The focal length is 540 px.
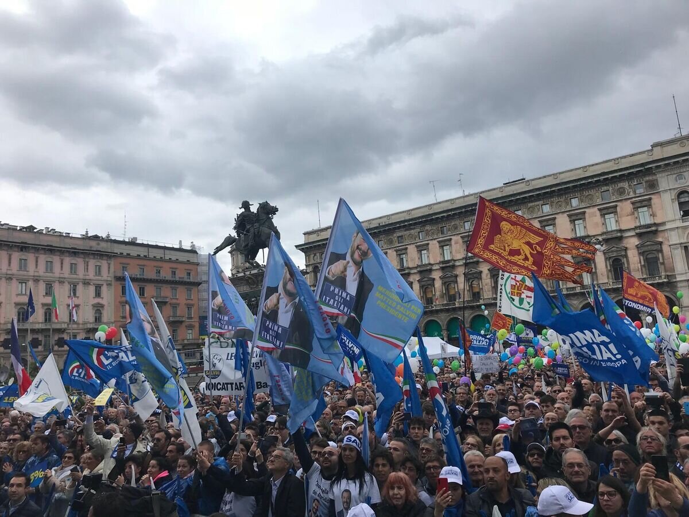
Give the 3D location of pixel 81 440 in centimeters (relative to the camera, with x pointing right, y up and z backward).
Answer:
(-391, -270, -802)

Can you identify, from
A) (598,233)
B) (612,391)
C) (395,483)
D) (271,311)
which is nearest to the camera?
(395,483)

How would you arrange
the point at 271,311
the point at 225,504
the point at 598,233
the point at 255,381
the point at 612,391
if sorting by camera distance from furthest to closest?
the point at 598,233, the point at 255,381, the point at 612,391, the point at 271,311, the point at 225,504

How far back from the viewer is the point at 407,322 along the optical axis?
6.56 m

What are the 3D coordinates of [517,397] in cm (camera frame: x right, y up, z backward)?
(357, -287, -1116)

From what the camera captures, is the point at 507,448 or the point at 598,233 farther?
the point at 598,233

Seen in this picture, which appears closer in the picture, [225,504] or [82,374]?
[225,504]

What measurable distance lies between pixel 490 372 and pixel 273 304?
405 inches

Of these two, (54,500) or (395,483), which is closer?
(395,483)

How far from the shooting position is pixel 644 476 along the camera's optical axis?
3545 millimetres

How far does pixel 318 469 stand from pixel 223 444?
369 centimetres

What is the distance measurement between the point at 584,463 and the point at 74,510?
4.58m

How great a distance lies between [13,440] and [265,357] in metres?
4.04

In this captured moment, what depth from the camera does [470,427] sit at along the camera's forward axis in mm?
7086

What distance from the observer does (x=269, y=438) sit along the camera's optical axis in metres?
6.93

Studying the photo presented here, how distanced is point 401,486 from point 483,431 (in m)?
3.07

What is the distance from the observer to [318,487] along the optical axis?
16.9 ft

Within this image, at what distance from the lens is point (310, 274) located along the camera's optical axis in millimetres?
61688

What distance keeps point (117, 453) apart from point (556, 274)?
33.0 ft

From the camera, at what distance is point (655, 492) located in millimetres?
3465

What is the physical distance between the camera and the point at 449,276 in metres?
52.8

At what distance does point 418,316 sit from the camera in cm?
645

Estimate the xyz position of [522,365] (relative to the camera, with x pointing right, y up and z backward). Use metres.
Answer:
(6.87, -4.12, -20.75)
